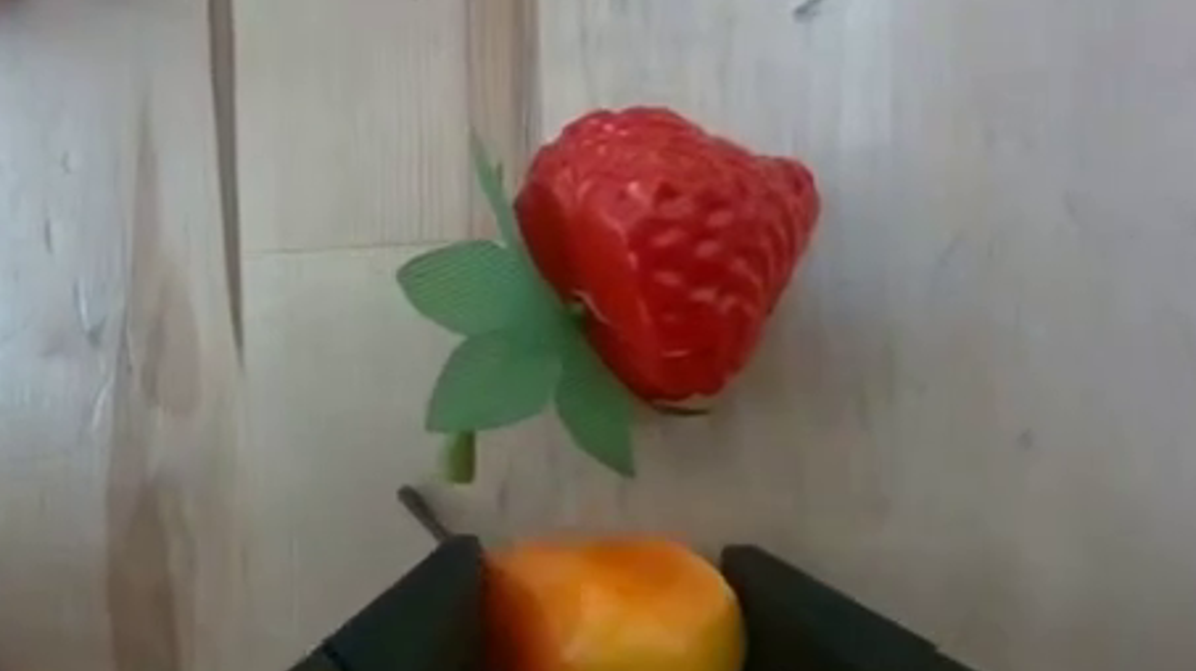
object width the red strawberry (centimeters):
3
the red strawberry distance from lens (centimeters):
8
